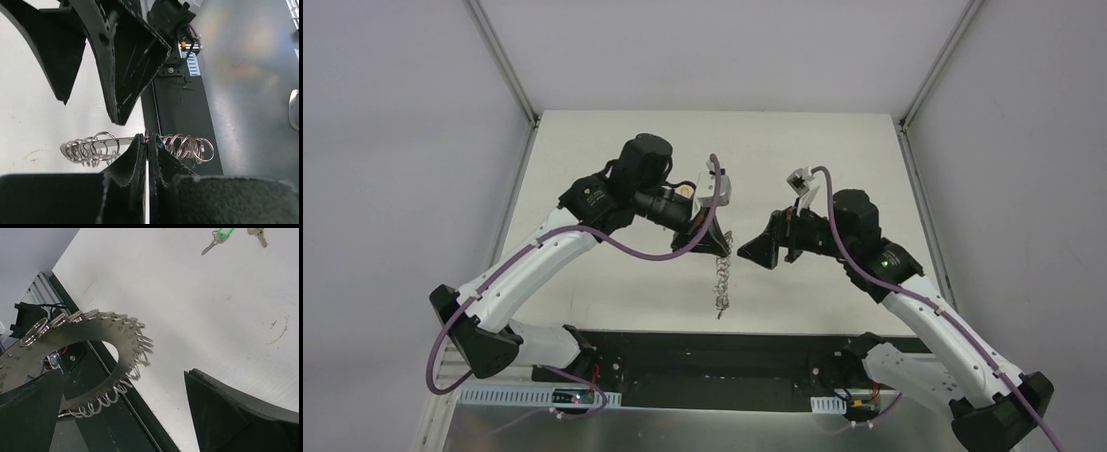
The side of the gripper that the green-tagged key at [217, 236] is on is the right.
